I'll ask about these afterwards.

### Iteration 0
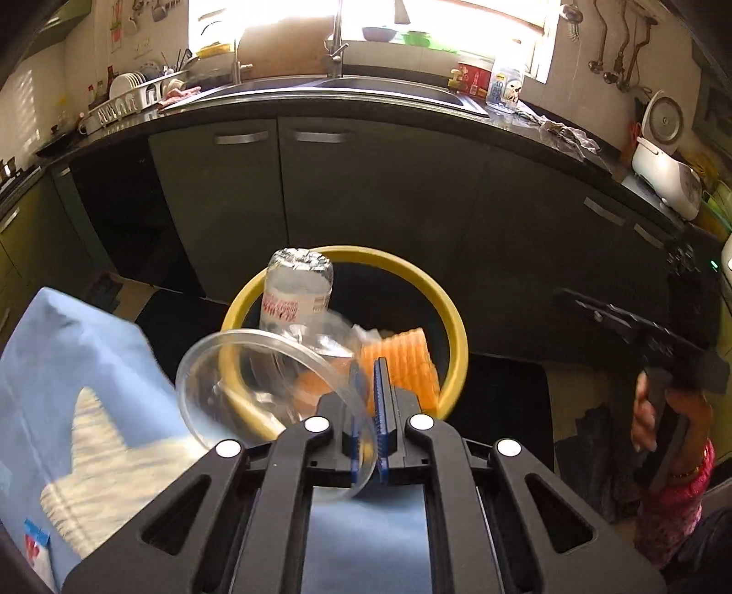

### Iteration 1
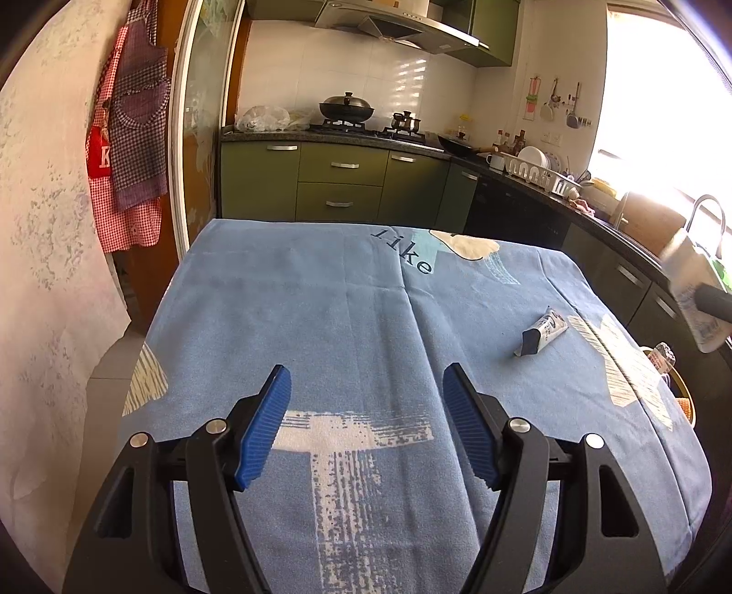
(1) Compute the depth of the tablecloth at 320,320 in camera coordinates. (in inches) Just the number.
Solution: 9.1
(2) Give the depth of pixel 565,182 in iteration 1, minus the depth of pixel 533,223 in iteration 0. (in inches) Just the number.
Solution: 21.7
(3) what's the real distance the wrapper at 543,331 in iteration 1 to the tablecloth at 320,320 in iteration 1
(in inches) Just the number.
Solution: 7.8
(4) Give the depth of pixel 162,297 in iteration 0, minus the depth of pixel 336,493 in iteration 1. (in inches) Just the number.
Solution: 35.3
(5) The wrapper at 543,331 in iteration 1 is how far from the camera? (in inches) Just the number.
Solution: 8.5
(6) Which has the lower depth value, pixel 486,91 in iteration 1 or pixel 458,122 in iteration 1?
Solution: pixel 486,91 in iteration 1
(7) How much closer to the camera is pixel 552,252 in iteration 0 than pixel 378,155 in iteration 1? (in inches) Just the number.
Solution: 31.4
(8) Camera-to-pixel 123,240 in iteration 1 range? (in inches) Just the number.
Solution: 25.7
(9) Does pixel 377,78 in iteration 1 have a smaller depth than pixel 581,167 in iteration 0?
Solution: No
